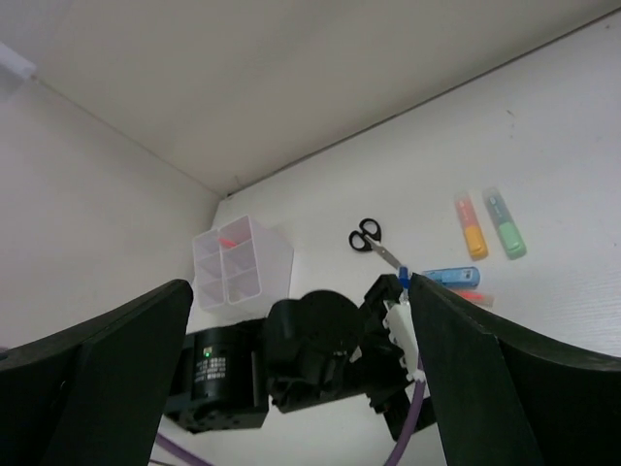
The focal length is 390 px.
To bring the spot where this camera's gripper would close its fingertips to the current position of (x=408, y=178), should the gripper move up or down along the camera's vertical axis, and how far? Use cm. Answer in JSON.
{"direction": "up", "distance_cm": 12.4}

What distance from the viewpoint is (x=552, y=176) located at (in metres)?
0.517

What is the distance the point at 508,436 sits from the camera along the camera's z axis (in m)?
0.074

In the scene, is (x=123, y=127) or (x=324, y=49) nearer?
(x=324, y=49)

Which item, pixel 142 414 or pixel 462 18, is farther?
pixel 462 18

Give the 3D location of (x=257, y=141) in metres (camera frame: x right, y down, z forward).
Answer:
(-0.141, -0.243, 0.986)

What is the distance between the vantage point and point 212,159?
1081 mm

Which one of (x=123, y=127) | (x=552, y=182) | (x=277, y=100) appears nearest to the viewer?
(x=552, y=182)

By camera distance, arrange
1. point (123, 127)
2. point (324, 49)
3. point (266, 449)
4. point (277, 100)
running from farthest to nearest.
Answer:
point (123, 127) → point (277, 100) → point (324, 49) → point (266, 449)

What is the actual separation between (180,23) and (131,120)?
0.356 metres

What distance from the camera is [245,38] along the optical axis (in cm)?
73.7

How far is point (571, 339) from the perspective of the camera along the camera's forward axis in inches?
16.26

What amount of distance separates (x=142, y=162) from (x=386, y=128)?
0.681 m

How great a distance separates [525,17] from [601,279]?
0.457 meters

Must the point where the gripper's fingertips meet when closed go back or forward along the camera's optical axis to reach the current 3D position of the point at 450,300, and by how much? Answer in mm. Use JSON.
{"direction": "back", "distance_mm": 38}

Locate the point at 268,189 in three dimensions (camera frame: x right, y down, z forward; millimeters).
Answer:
(-118, -123, 1025)

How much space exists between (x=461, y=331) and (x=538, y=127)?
1.939ft

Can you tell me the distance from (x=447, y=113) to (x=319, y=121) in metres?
0.298

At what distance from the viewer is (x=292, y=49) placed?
74.4 centimetres

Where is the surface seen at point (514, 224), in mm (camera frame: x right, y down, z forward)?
(271, -15, 510)

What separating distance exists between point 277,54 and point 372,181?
0.313 meters

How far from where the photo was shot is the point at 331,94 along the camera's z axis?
822mm

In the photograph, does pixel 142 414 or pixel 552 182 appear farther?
pixel 552 182

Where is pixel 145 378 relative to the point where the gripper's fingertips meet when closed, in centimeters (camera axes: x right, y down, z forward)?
(-4.2, 2.1, -4.1)

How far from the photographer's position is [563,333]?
0.420m

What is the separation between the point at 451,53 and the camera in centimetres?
69.9

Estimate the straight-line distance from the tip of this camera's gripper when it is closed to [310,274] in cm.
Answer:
60.2
